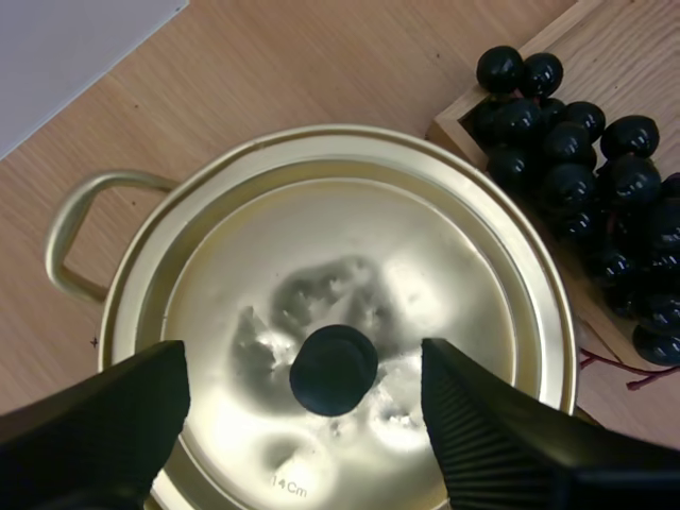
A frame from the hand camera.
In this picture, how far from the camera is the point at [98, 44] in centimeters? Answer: Roughly 22.8 centimeters
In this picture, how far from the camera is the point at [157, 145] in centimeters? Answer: Roughly 23.2 centimeters
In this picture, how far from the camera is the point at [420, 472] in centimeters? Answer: Roughly 14.7 centimeters
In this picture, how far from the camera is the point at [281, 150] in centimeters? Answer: Roughly 15.2 centimeters
